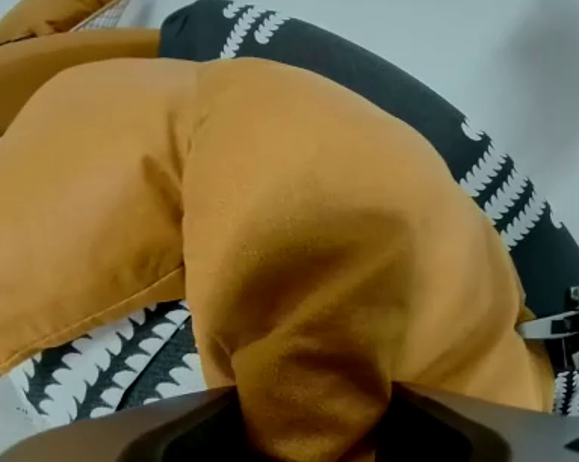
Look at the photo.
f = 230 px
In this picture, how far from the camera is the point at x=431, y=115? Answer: About 36.6 cm
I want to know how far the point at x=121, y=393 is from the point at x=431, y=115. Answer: About 56.9 cm
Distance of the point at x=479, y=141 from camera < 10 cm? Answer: No
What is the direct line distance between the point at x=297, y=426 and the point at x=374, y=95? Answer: About 49.4 cm
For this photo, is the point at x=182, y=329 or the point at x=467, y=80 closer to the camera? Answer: The point at x=182, y=329
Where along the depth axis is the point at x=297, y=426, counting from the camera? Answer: About 5.7 cm
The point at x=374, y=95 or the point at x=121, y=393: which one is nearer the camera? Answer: The point at x=121, y=393
